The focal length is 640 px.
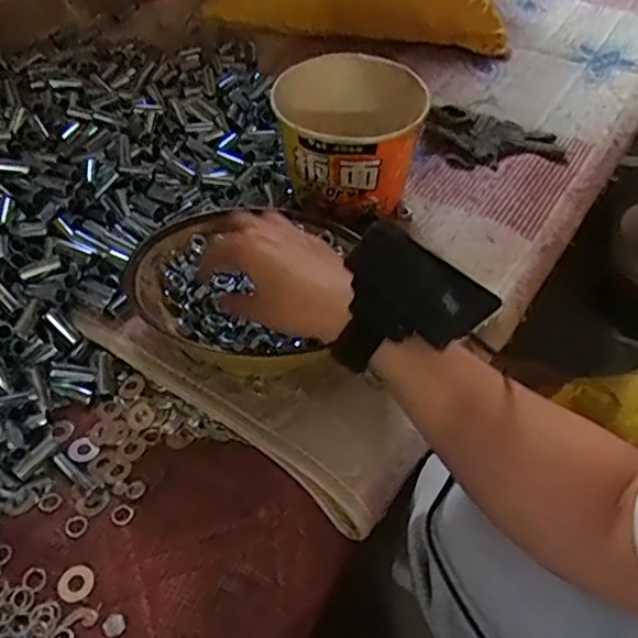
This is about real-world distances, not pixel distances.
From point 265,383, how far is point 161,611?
6.79 inches

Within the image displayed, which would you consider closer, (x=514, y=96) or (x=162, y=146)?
(x=162, y=146)

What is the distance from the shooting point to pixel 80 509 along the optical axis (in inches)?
16.95

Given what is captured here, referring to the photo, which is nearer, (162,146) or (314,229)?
(314,229)

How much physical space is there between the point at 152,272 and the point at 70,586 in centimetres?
22.6

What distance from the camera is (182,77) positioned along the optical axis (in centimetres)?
73.7

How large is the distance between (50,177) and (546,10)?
2.561 ft

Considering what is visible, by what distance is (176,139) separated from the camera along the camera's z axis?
2.225ft

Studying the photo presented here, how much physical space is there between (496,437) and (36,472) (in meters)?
0.316

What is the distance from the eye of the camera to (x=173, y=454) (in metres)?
0.460

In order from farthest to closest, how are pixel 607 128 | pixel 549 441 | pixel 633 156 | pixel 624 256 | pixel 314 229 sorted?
1. pixel 633 156
2. pixel 624 256
3. pixel 607 128
4. pixel 314 229
5. pixel 549 441

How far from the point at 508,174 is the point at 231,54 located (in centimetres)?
39.9

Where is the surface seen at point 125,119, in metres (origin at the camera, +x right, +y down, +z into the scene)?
(-0.195, -0.202, 0.651)

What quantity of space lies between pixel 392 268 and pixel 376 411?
0.159m

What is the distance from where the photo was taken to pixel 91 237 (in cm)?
54.6

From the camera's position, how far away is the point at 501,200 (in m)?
0.659

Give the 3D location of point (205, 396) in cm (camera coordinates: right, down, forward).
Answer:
(-8.4, 5.7, 47.8)

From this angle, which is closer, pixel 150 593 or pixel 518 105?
pixel 150 593

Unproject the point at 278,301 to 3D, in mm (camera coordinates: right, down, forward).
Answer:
(-24, -10, 391)

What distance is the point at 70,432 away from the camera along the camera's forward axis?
477 millimetres

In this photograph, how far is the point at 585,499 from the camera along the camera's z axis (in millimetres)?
341

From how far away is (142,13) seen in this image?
0.845 metres

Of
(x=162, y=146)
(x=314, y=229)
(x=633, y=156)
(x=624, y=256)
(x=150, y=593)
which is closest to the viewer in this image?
(x=150, y=593)
